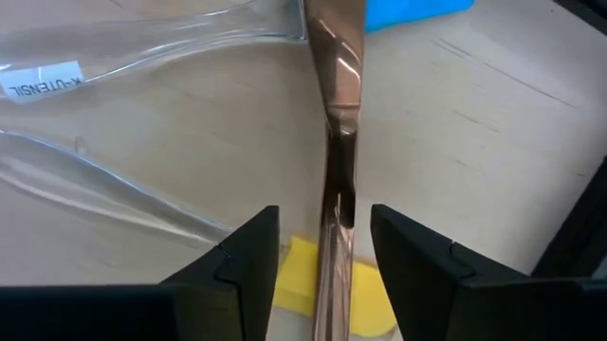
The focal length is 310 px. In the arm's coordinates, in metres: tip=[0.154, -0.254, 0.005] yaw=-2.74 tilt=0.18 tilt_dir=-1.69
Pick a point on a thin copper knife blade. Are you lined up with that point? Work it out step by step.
Thin copper knife blade: pixel (334, 15)
Spot straight below the gripper: (327, 210)
Offset right in the picture ≈ 0.000 m
Offset up in the picture ≈ 0.069 m
Picture right, in the arm's axes = (cos(yaw), sin(yaw)) = (cos(-2.74), sin(-2.74)) = (-0.920, -0.391)
Picture up, in the arm's axes = (-sin(yaw), cos(yaw)) = (0.391, -0.920)
Move = offset right × picture right + offset up × picture up = 0.000 × (-0.920, -0.391) + 0.069 × (0.391, -0.920) = (0.027, -0.063) m
Goal = tip + move = (0.154, -0.254) + (0.027, -0.063) = (0.181, -0.317) m
Distance to move = √(0.027² + (-0.063)²) = 0.069 m
Lined up (within 0.02 m)? 0.069 ≥ 0.02, so no
